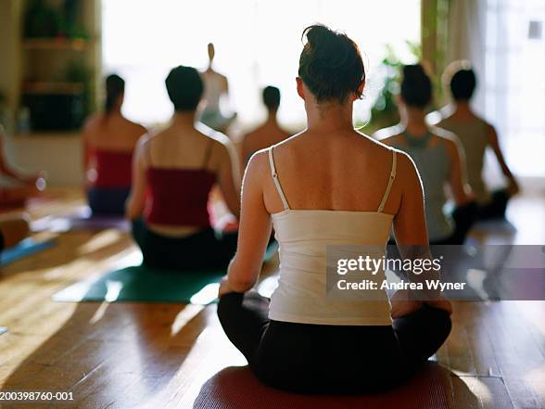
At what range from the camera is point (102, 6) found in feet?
26.1

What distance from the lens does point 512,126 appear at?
24.0ft

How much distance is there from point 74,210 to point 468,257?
315 cm

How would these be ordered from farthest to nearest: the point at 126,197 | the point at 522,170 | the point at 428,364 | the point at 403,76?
the point at 522,170, the point at 126,197, the point at 403,76, the point at 428,364

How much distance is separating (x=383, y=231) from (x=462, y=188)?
1.62m

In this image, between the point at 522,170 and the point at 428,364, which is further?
the point at 522,170

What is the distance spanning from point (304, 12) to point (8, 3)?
8.76 feet

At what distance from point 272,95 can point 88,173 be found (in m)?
1.89

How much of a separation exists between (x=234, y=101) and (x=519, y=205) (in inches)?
114

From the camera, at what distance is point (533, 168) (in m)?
7.33

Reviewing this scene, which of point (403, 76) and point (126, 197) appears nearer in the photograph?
point (403, 76)

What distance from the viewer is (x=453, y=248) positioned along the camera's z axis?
357 cm

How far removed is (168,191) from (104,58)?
487 cm

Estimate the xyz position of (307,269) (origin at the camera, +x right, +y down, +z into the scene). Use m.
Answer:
(0.08, 0.15, 1.92)

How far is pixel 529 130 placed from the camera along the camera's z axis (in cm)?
732

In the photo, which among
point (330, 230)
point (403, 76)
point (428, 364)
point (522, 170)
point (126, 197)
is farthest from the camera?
point (522, 170)

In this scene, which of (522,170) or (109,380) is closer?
(109,380)

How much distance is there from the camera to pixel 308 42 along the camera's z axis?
1878 millimetres

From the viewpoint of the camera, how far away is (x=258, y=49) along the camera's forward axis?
25.5 ft

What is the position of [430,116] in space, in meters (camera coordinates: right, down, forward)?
(1.24, -0.69, 6.50)

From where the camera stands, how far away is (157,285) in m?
3.39

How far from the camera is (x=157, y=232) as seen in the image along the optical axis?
363 centimetres

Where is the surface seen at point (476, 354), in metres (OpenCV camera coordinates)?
(0.59, 0.44, 2.41)
